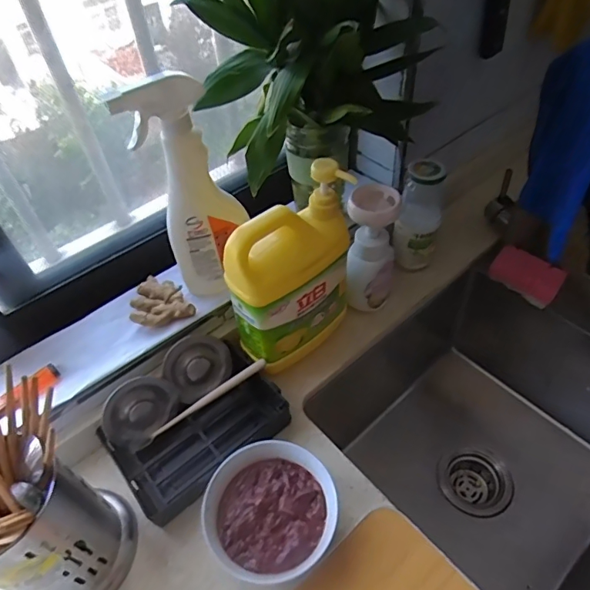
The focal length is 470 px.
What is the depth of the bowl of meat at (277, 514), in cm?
45.5
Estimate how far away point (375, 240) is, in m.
0.574
